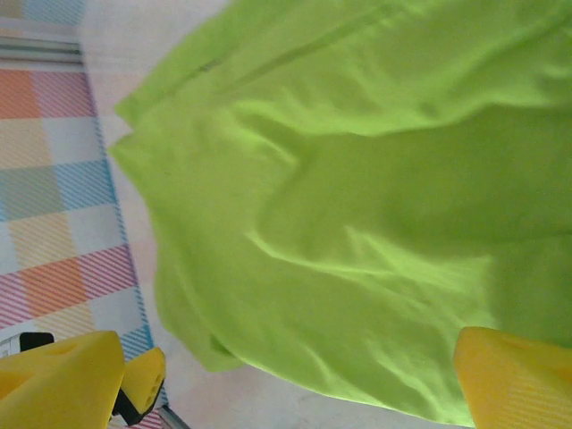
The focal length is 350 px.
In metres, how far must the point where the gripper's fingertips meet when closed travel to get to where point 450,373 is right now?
0.104

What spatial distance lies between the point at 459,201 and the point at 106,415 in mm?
141

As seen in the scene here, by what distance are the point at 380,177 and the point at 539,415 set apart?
4.71 inches

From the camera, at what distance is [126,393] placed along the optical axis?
36.3cm

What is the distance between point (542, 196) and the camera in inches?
4.89

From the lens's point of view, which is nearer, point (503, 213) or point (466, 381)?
point (466, 381)

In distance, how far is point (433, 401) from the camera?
0.168m

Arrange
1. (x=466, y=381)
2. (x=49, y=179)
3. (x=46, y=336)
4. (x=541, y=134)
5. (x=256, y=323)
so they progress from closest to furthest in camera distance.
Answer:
(x=466, y=381)
(x=541, y=134)
(x=256, y=323)
(x=46, y=336)
(x=49, y=179)

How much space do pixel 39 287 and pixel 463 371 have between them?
2.349 ft

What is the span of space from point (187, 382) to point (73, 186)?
419 mm

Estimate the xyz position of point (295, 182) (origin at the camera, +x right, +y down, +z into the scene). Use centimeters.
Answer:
(0.8, -2.0, 21.5)

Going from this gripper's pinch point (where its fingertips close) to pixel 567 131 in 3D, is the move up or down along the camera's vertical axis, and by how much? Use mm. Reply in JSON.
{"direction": "up", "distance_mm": 63}

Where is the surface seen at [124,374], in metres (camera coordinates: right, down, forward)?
(-0.166, 0.168, 0.368)

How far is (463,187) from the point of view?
14.3 centimetres

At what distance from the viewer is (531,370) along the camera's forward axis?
0.219 feet

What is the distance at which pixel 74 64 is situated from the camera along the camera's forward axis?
673 mm

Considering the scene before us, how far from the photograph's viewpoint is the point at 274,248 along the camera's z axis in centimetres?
23.0

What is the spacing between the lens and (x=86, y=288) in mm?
662

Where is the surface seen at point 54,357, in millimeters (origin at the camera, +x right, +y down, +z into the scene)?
(-49, 31, 76)

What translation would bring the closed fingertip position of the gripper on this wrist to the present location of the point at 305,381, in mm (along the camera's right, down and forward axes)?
(14, 78, 146)

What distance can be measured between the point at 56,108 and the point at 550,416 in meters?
0.796

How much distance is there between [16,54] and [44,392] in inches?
29.77

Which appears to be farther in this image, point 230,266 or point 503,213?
point 230,266

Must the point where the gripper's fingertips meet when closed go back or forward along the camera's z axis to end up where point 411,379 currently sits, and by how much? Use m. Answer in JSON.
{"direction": "forward", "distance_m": 0.082}

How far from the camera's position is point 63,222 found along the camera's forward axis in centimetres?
64.8

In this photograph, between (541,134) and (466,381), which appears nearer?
(466,381)

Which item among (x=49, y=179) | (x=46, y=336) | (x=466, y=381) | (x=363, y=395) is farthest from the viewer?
(x=49, y=179)
